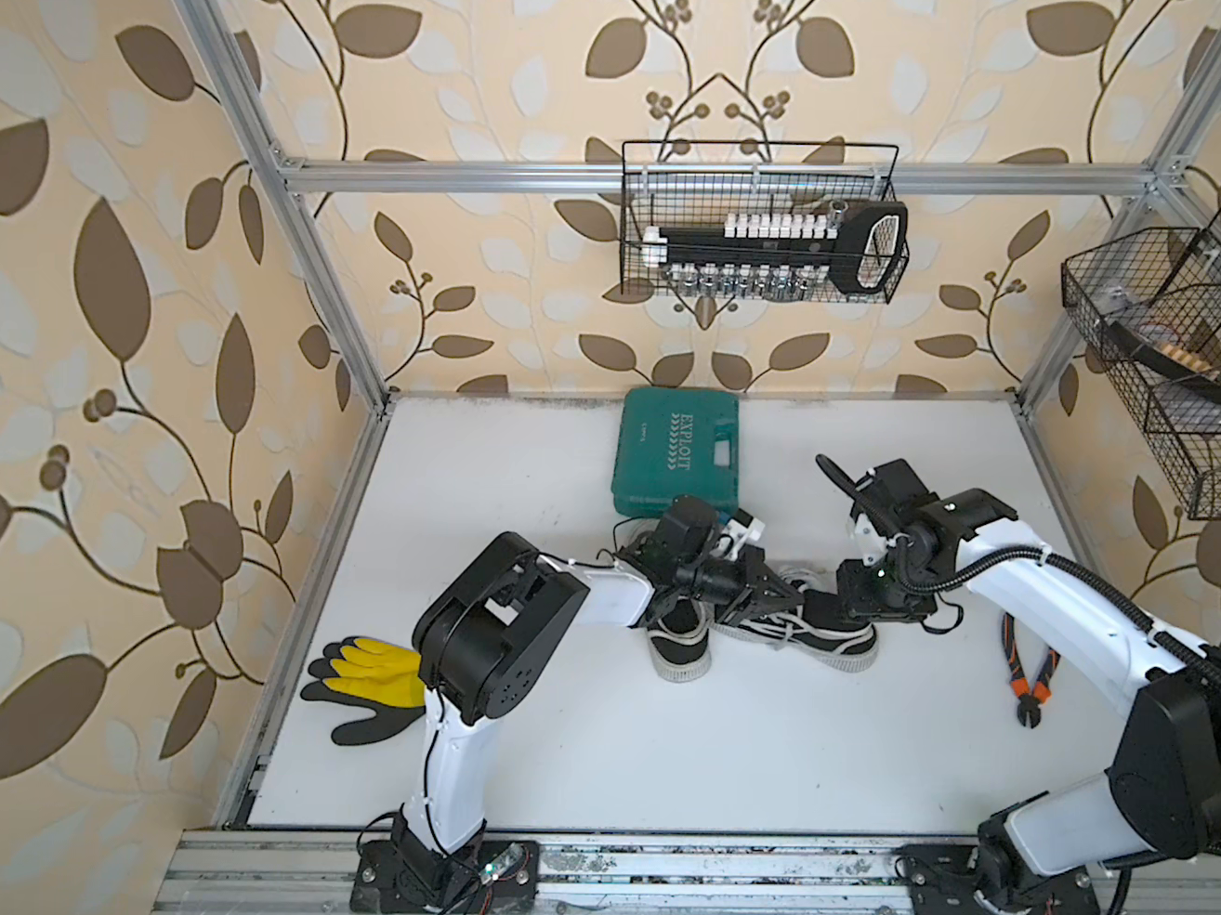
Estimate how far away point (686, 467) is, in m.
1.065
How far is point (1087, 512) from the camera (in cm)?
112.3
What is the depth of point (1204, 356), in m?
0.825
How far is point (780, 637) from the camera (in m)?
0.878
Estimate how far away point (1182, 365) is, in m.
0.761
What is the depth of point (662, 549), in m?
0.788
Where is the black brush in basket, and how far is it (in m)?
(1161, 347), 0.766 m
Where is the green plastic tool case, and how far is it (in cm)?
(676, 444), 109.2 cm
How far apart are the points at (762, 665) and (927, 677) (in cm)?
21.8
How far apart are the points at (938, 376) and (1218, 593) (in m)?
0.536
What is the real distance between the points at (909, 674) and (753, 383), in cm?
57.5
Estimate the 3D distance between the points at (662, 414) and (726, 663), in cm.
42.5
